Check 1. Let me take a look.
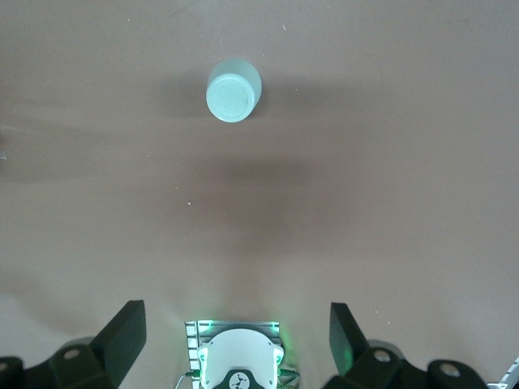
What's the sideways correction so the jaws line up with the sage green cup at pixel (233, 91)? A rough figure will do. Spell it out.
Twenty millimetres left

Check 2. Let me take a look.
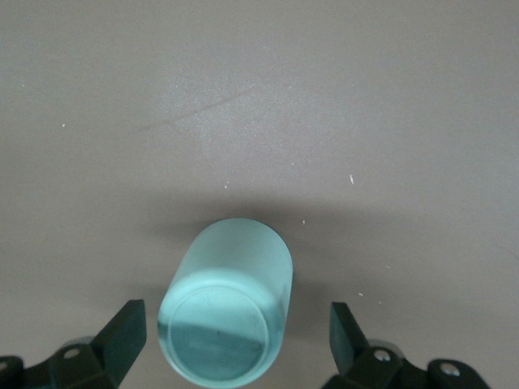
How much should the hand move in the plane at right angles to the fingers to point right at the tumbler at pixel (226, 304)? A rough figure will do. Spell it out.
Four millimetres left and eighteen millimetres up

